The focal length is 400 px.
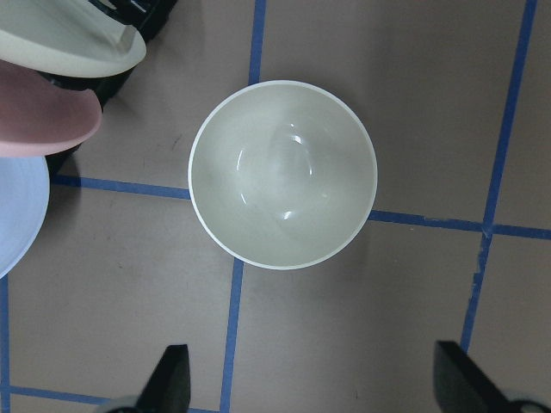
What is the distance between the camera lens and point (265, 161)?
375 mm

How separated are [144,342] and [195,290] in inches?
3.17

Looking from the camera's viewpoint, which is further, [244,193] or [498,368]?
[498,368]

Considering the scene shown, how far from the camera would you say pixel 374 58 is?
364 millimetres

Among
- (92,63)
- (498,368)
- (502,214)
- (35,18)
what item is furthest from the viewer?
(498,368)

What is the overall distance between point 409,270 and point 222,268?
0.188 meters

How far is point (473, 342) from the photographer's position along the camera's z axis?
41.2 centimetres

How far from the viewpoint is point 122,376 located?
42.8cm

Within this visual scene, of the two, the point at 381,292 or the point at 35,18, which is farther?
the point at 381,292

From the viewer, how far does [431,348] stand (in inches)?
16.30

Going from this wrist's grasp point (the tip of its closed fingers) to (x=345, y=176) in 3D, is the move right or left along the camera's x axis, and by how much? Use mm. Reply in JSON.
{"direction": "right", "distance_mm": 48}

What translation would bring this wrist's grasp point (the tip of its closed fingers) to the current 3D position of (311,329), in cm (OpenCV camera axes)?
(2.2, 6.9, 25.4)

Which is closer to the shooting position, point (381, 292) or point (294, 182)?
point (294, 182)

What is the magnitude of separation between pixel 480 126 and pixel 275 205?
0.673 feet

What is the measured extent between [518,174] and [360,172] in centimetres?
16.7

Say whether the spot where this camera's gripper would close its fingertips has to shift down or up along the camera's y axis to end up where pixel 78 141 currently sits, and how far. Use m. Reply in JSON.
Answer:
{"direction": "up", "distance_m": 0.105}

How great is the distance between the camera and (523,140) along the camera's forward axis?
37.4 centimetres

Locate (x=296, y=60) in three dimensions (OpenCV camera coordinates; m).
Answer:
(0.017, -0.135, 0.366)

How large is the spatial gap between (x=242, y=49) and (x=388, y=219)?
21.2 cm

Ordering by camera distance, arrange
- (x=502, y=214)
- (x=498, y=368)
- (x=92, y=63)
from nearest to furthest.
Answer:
(x=92, y=63) → (x=502, y=214) → (x=498, y=368)

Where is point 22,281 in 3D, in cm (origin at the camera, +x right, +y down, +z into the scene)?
(-26.3, 7.6, 41.1)

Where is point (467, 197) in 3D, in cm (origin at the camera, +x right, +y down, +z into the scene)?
(18.3, -1.0, 38.5)

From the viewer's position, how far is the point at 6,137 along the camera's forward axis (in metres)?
0.244

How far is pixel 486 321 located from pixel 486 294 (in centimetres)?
2.9

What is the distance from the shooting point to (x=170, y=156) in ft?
1.262

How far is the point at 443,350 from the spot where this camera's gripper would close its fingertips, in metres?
0.051

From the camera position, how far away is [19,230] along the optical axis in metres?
0.350
